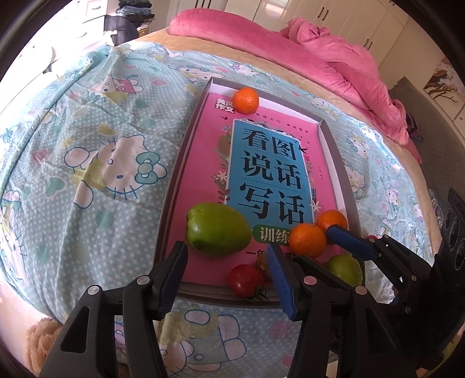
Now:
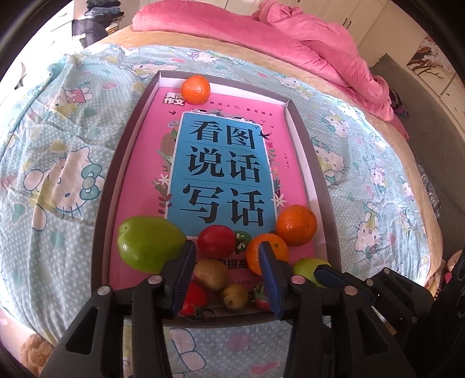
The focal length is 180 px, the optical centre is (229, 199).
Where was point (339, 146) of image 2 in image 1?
[360, 165]
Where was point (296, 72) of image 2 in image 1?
[324, 93]
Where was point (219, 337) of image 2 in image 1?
[262, 324]
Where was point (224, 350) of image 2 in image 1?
[265, 337]
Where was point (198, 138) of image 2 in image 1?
[250, 144]
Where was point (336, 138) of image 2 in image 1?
[358, 158]
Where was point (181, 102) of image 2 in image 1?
[231, 110]
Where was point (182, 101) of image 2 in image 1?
[232, 109]
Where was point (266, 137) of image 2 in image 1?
[304, 151]
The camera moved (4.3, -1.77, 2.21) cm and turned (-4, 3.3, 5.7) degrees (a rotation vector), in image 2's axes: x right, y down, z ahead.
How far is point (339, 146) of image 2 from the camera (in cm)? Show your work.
Match in image 1: (360, 165)
Lens distortion: too large to triangulate
Depth by eye ≈ 31.7 cm
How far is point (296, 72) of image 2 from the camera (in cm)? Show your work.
Match in image 1: (324, 93)
Lens distortion: too large to triangulate
Depth by eye ≈ 45.4 cm
